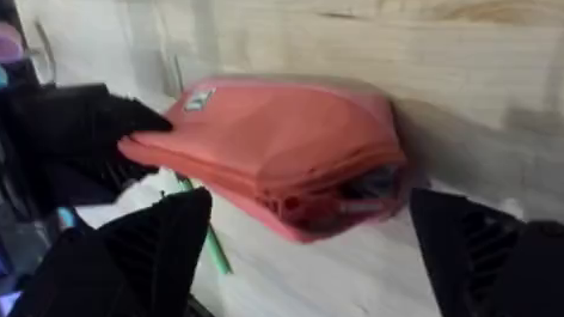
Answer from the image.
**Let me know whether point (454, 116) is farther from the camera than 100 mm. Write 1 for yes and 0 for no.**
1

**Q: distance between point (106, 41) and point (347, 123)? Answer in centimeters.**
About 42.6 cm apart.

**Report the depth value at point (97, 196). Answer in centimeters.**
That's 35.0 cm.

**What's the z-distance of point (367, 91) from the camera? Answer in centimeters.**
Looks like 26.2 cm.

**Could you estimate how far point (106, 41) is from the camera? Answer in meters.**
The depth is 0.553 m.

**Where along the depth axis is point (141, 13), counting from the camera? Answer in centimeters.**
That's 46.0 cm.

